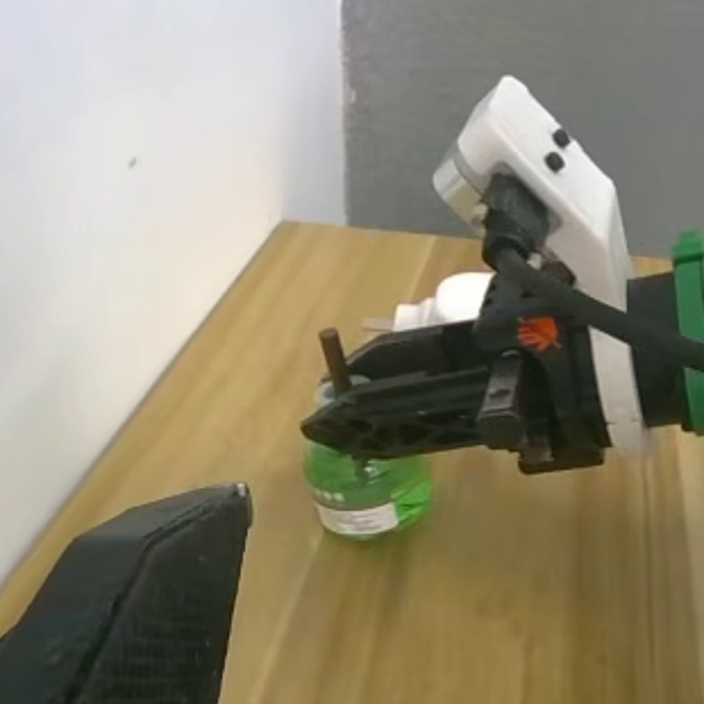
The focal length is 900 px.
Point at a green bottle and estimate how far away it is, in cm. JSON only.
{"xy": [369, 498], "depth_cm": 33.0}
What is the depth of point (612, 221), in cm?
25.7
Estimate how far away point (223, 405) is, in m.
0.410
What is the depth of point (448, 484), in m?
0.368
